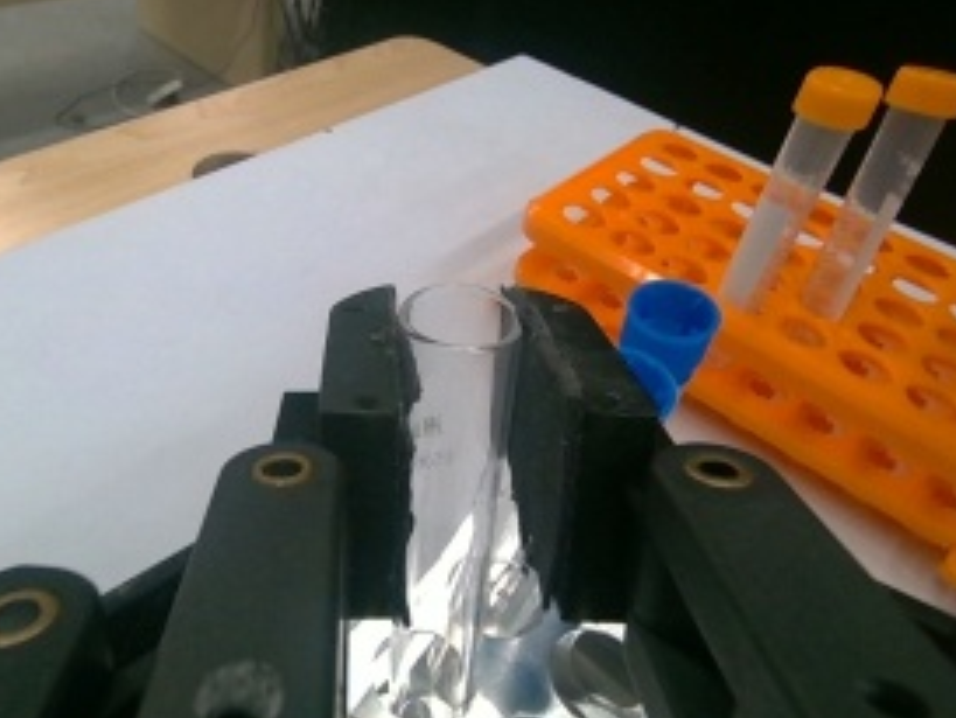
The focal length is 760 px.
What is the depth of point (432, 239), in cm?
36.4
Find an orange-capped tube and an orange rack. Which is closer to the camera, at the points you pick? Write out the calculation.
Orange-capped tube: pixel (835, 103), depth ≈ 21.9 cm
Orange rack: pixel (940, 401), depth ≈ 24.9 cm
Depths: 21.9 < 24.9
Closer to the camera: orange-capped tube
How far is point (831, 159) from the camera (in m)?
0.231
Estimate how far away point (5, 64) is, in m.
1.920
